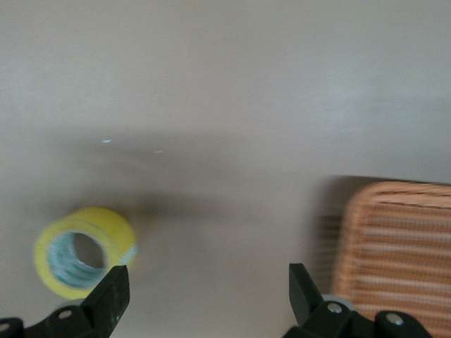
Question: Suppose a camera move to centre the tape at 84,250 is too small. Which side of centre will the tape at 84,250 still be on, left or right?
A) right
B) left
Answer: B

Question: To keep the part of the basket at 394,239 in view, which half of the photo should you cover, the right or left?
A) left
B) right
Answer: A

